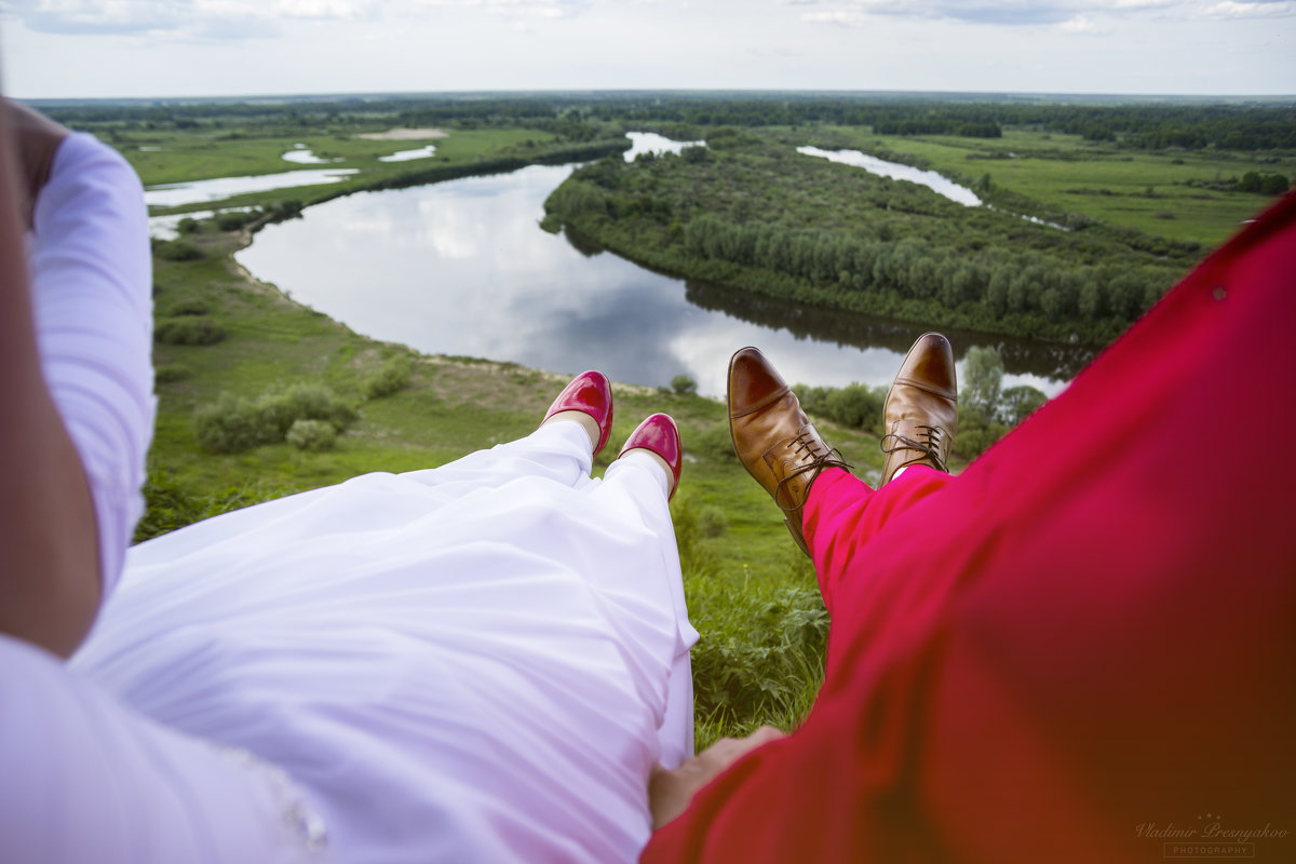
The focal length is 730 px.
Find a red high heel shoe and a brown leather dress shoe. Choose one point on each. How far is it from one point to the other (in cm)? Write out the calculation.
Red high heel shoe: at (588, 402), depth ~ 93.1 cm
Brown leather dress shoe: at (775, 436), depth ~ 86.4 cm
Gap across the image ~ 23.1 cm
Depth gap = 93.1 - 86.4 = 6.7 cm
Straight-line distance = sqrt(gap across the image**2 + depth gap**2) = sqrt(23.1**2 + 6.7**2) = 24.1 cm
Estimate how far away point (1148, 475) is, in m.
0.46
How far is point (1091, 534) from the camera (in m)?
0.47
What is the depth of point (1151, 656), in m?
0.46
